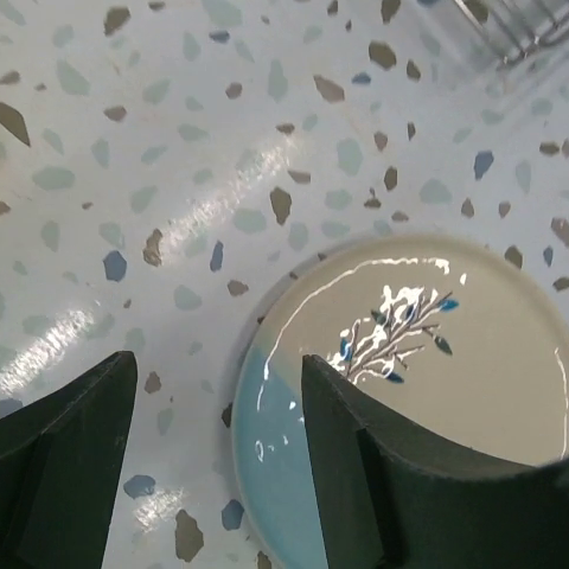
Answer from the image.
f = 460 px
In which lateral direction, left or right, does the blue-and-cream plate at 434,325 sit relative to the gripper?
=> Right.
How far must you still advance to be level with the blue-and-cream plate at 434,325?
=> Roughly 7.8 centimetres.
